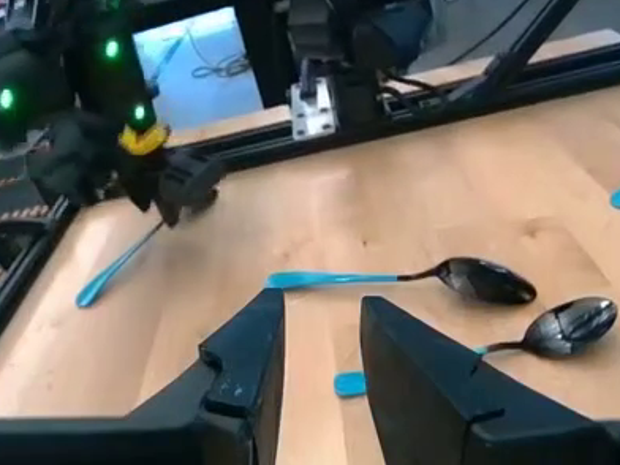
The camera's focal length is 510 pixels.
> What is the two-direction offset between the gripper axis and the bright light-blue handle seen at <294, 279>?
left 0.005 m and down 0.122 m
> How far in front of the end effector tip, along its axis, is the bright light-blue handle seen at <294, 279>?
0.276 m
